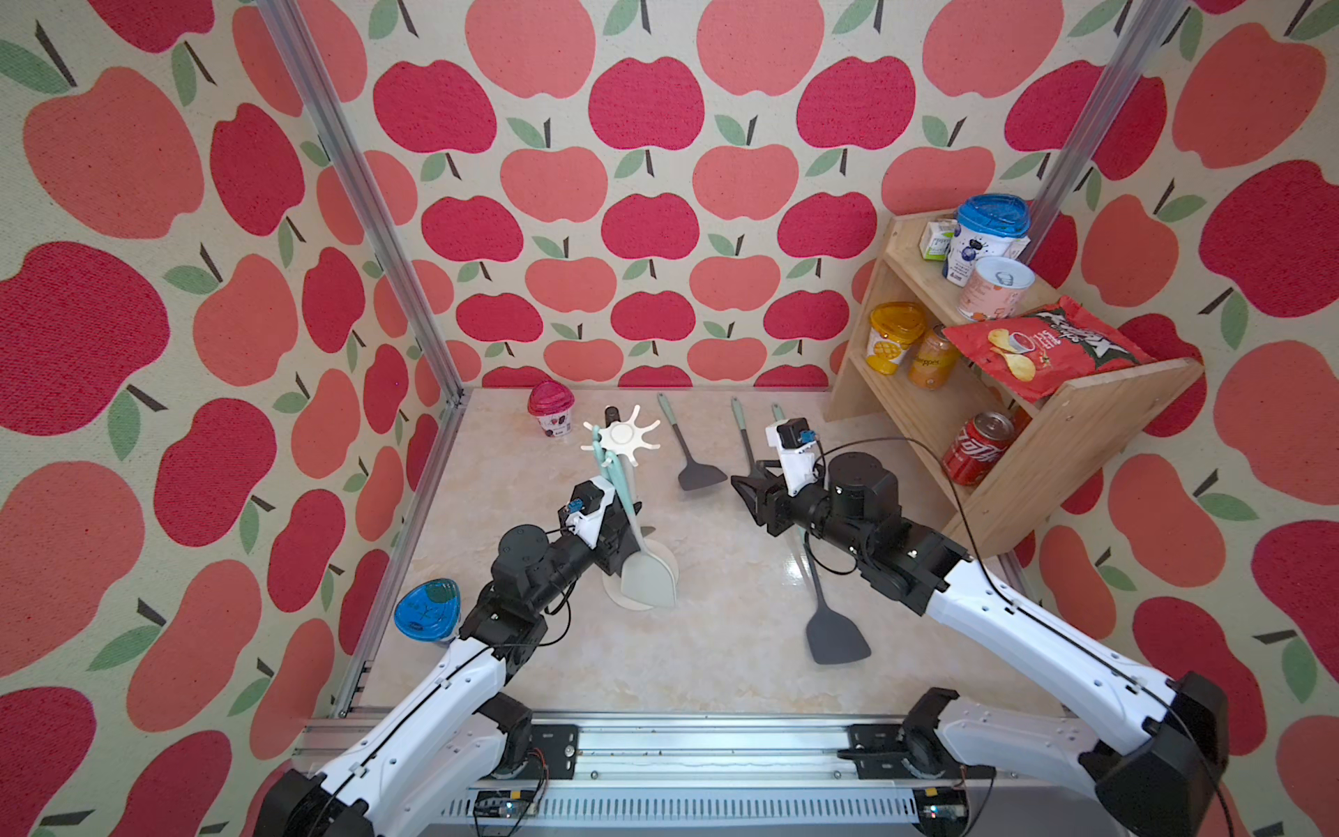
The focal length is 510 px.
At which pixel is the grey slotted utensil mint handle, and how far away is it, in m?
(831, 638), 0.883 m
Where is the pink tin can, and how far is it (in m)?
(993, 289), 0.680 m
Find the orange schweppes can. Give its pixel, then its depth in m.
(932, 361), 0.884 m
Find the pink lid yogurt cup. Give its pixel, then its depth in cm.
(549, 402), 107.2 cm
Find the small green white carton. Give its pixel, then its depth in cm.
(938, 234), 79.5 cm
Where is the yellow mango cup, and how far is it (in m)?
(895, 325), 0.909 m
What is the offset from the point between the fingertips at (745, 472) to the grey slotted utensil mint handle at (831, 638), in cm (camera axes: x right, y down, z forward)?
17.1, 29.7, 14.8
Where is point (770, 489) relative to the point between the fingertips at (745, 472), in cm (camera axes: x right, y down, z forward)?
2.0, 1.5, -8.6
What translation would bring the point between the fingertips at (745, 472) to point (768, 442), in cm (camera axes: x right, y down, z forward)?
1.6, -4.4, -9.1
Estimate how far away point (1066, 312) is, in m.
0.699
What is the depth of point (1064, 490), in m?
0.790
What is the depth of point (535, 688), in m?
0.821
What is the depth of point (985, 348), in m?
0.661
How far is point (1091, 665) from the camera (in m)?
0.437
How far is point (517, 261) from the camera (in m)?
1.016
